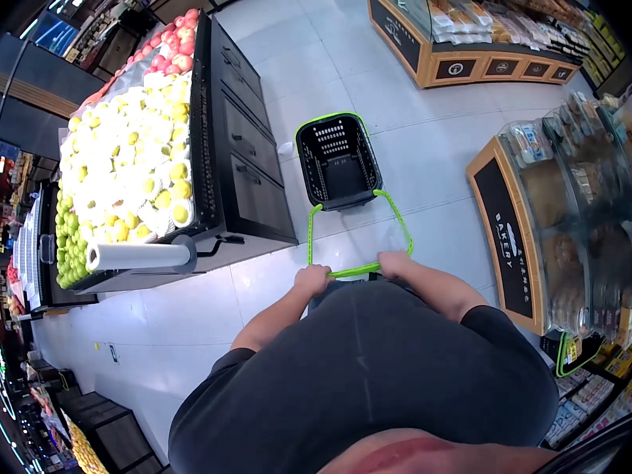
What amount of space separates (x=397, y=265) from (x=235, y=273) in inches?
54.43

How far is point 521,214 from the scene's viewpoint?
81.3 cm

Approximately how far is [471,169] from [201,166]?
1.491m

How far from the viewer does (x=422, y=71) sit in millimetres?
1290

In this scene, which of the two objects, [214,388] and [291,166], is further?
[291,166]

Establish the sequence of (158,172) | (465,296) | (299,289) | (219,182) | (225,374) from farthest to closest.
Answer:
(219,182)
(158,172)
(299,289)
(465,296)
(225,374)

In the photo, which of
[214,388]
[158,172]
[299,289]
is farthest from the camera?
[158,172]

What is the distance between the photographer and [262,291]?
1608 mm

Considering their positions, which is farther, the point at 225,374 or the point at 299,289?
the point at 299,289

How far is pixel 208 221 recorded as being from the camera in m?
0.739

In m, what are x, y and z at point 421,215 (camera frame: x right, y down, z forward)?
(0.576, -0.120, 1.228)

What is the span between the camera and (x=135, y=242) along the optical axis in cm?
68.4

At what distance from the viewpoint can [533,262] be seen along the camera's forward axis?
0.771 meters

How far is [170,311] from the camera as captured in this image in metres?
1.825

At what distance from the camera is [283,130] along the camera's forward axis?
168.8 cm

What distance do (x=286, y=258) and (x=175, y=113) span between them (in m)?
1.146

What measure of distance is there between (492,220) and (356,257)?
901 mm

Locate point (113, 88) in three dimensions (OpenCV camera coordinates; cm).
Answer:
(-105.3, -80.1, 74.7)

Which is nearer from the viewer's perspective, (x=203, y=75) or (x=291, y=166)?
(x=203, y=75)

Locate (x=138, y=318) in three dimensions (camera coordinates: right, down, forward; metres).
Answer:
(-1.885, 0.853, 1.958)

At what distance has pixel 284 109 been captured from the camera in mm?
1720

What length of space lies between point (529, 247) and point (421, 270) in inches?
31.68

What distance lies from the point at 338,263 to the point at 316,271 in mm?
898
